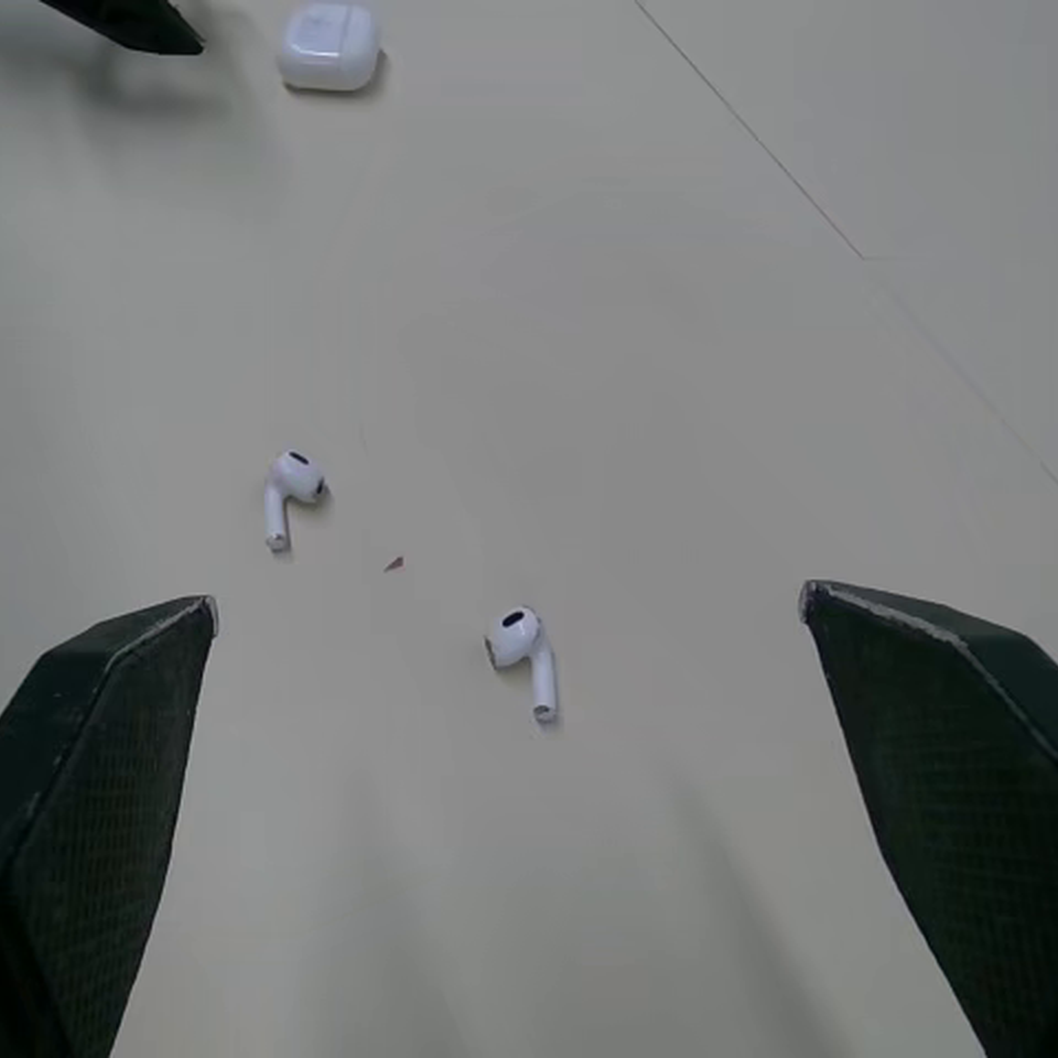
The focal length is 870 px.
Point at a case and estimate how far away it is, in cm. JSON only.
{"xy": [331, 47], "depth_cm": 34.7}
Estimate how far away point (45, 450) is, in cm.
25.8
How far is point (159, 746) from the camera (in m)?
0.085
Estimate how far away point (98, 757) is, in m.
0.070
